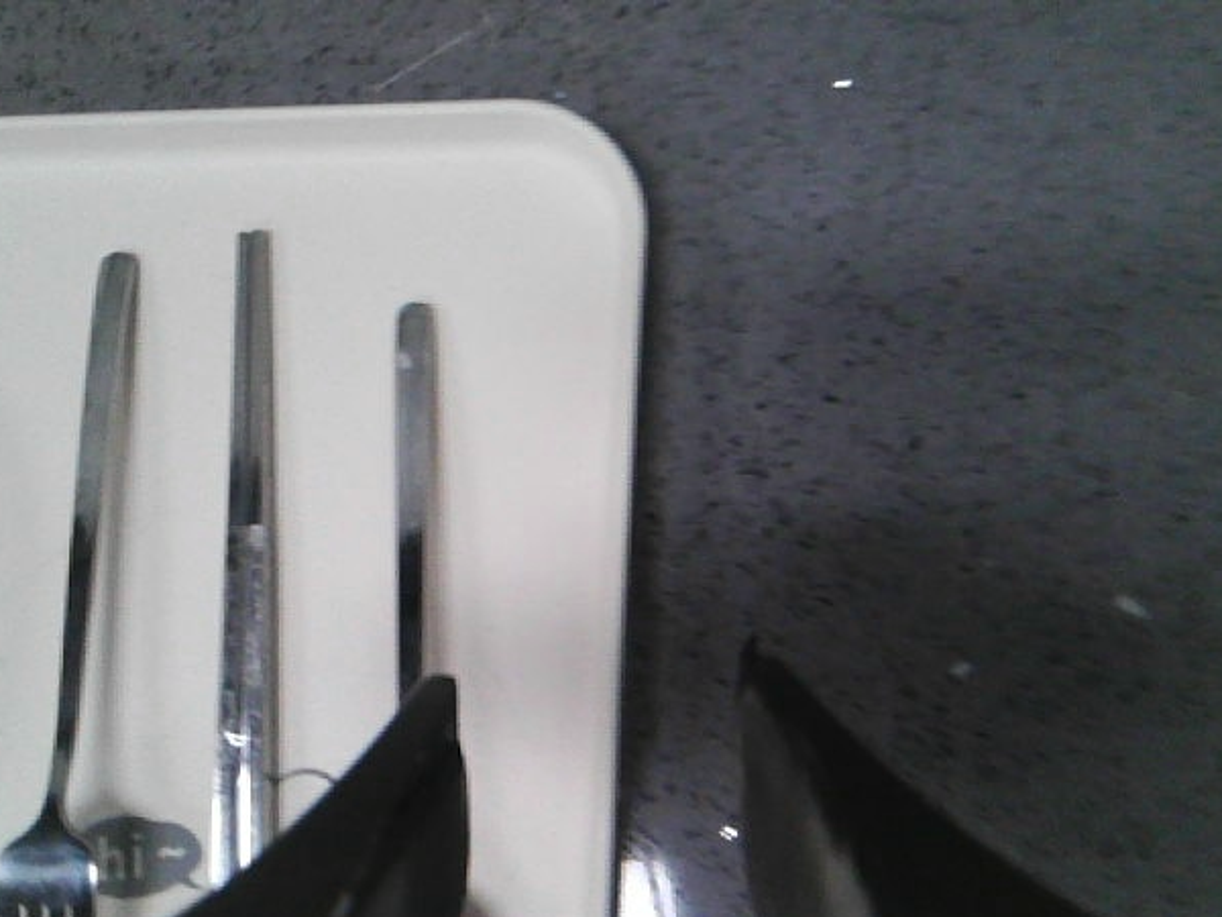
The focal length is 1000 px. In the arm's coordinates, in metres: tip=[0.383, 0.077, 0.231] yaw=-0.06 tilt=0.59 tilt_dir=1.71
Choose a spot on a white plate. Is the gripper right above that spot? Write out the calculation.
White plate: at (495, 212)
Going straight down, the gripper lands at: (672, 716)
Gap right in the image ≈ -0.038 m
Gap up in the image ≈ 0.122 m
Image right, in the arm's axes = (cos(yaw), sin(yaw)) = (cos(-0.06), sin(-0.06)) = (0.998, -0.060)
Image up, in the arm's axes = (-sin(yaw), cos(yaw)) = (0.060, 0.998)
Move = gap right × image right + gap up × image up = -0.038 × (0.998, -0.060) + 0.122 × (0.060, 0.998) = (-0.031, 0.124) m
Goal = tip + move = (0.383, 0.077) + (-0.031, 0.124) = (0.352, 0.201) m
Length of the move = √((-0.031)² + 0.124²) = 0.128 m
Lined up (within 0.02 m)? 0.128 ≥ 0.02, so no
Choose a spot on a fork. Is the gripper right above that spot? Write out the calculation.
Fork: at (47, 875)
Going straight down, the gripper lands at: (672, 716)
Gap right in the image ≈ -0.137 m
Gap up in the image ≈ -0.031 m
Image right, in the arm's axes = (cos(yaw), sin(yaw)) = (cos(-0.06), sin(-0.06)) = (0.998, -0.060)
Image up, in the arm's axes = (-sin(yaw), cos(yaw)) = (0.060, 0.998)
Move = gap right × image right + gap up × image up = -0.137 × (0.998, -0.060) + (-0.031) × (0.060, 0.998) = (-0.139, -0.023) m
Goal = tip + move = (0.383, 0.077) + (-0.139, -0.023) = (0.244, 0.054) m
Length of the move = √((-0.139)² + (-0.023)²) = 0.141 m
Lined up (within 0.02 m)? 0.141 ≥ 0.02, so no
